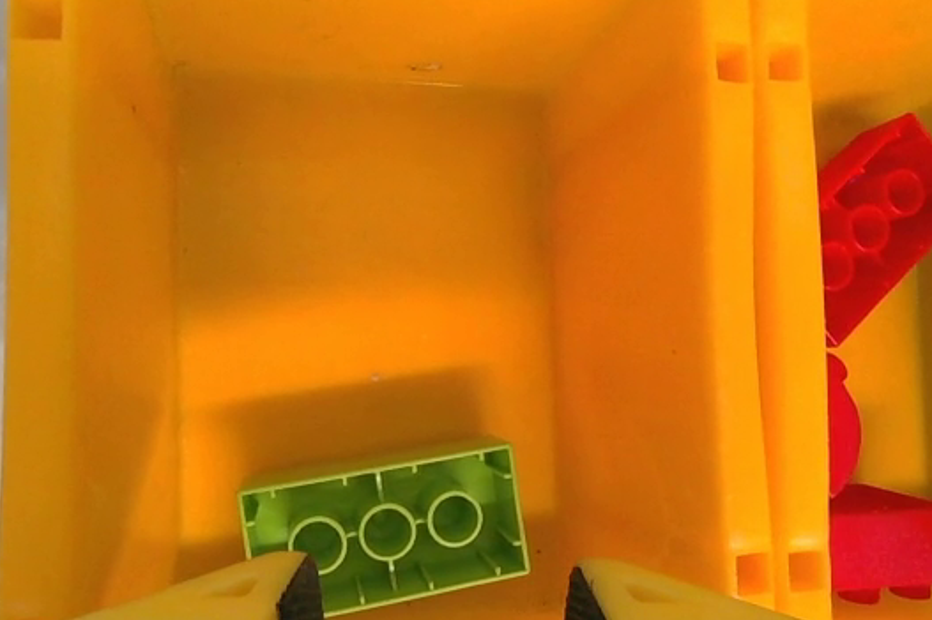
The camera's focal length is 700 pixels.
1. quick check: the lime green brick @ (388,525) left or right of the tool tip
left
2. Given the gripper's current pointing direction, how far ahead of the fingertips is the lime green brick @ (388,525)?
It's 5.7 cm.
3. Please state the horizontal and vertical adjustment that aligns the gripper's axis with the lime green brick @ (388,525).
Move 1.3 cm left and 3.9 cm down.
